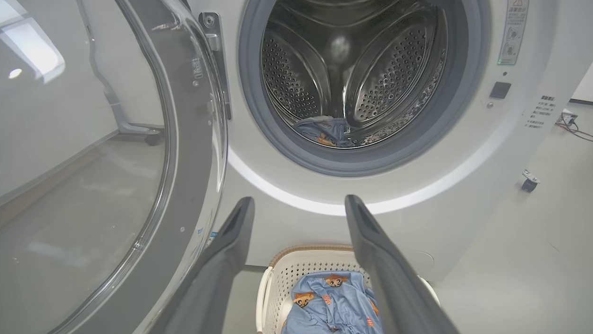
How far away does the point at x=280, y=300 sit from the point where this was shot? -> It's about 443 millimeters away.
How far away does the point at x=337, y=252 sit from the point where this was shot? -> It's about 450 millimeters away.
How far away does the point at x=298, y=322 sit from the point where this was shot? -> It's about 432 millimeters away.
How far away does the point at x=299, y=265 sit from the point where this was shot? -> It's about 456 millimeters away.
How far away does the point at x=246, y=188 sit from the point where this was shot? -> It's about 392 millimeters away.
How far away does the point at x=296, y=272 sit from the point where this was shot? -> It's about 459 millimeters away.
